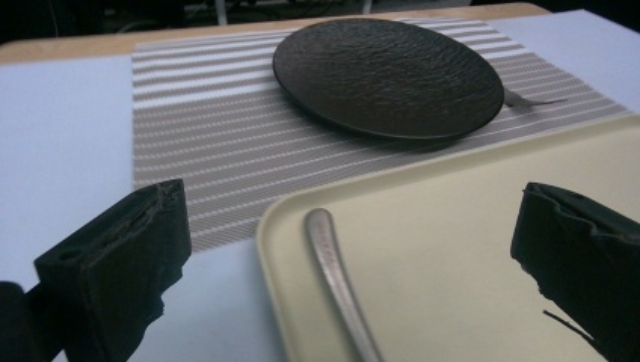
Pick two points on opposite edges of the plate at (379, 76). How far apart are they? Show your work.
Physical span ~ 20.2 cm
Opposite edges: (274, 64), (503, 93)
Span in pixels = sqrt((503 - 274)**2 + (93 - 64)**2) = 231 px
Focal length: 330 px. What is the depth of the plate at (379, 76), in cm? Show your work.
Depth = focal length * physical span / span in pixels = 330 * 20.2 / 231 = 28.9 cm
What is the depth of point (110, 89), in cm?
28.6
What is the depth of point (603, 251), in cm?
6.5
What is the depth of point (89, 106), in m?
0.269
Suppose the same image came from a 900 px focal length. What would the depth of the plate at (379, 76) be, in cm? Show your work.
Depth = focal length * physical span / span in pixels = 900 * 20.2 / 231 = 78.7 cm
